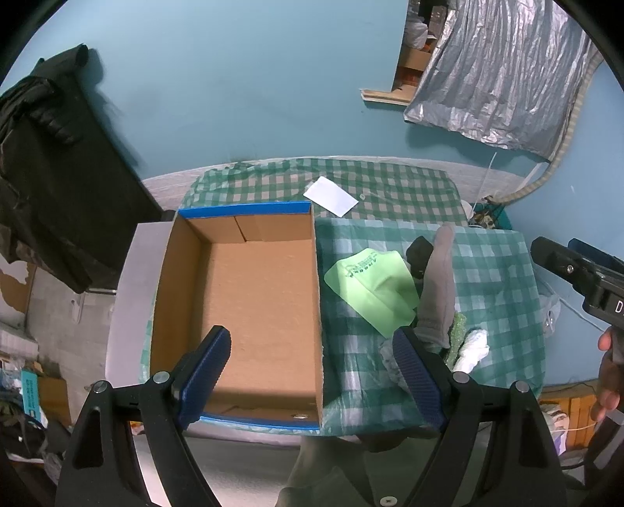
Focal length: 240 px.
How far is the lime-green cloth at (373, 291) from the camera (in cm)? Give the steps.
Physical span ~ 11.4 cm
Edge pixels: (356, 311), (403, 260)
Span in pixels = sqrt((403 - 356)**2 + (311 - 260)**2) = 69 px
Distance from the camera = focal length * physical span / span in pixels = 240 * 11.4 / 69 = 39.7 cm
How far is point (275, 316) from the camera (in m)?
0.38
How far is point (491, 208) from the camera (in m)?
1.17
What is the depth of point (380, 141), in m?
0.85
